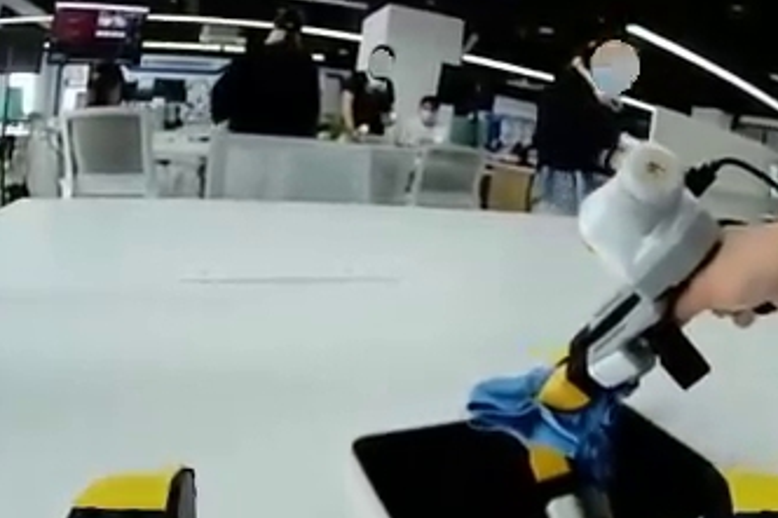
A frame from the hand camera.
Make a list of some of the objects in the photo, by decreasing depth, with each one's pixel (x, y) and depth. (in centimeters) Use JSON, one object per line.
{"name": "black monitor", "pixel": [460, 90], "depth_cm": 447.9}
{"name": "white office chair", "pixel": [451, 176], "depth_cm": 334.4}
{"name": "black monitor", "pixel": [78, 33], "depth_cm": 202.0}
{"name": "white office chair", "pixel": [108, 151], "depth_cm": 168.8}
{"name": "white office chair", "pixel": [240, 165], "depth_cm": 114.9}

